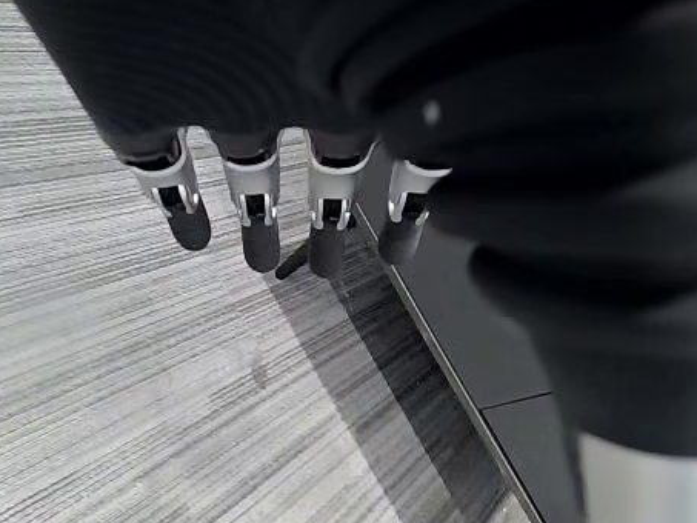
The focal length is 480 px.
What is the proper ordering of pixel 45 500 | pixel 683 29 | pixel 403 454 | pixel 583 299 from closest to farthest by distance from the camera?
1. pixel 683 29
2. pixel 583 299
3. pixel 45 500
4. pixel 403 454

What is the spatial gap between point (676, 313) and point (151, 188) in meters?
0.127

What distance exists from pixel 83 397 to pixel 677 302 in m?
0.679

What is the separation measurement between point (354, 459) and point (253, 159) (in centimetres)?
73.5

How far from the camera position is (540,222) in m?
0.074

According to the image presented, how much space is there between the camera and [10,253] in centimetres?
62.0

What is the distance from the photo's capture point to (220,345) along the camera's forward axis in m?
0.715

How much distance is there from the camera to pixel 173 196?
145 mm

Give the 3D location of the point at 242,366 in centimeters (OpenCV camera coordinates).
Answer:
(-16.4, 16.3, 72.0)

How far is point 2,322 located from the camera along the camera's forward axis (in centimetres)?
57.8

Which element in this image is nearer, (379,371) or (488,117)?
(488,117)

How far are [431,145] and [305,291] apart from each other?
78.8 cm

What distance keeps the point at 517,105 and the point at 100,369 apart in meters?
0.682

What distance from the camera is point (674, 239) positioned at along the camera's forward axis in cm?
6.6

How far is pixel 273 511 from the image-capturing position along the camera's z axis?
65.4 centimetres

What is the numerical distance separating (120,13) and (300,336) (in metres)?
0.761

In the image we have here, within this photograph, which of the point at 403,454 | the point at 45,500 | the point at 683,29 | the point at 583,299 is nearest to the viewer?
the point at 683,29

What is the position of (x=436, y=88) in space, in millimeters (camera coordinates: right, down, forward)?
(11, -22, 67)

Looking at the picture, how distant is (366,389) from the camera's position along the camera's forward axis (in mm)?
856

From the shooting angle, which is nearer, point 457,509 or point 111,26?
point 111,26

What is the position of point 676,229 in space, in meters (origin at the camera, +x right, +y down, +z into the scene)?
(0.040, -0.004, 0.065)

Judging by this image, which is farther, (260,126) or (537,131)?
(260,126)

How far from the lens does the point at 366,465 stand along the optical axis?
0.791 meters
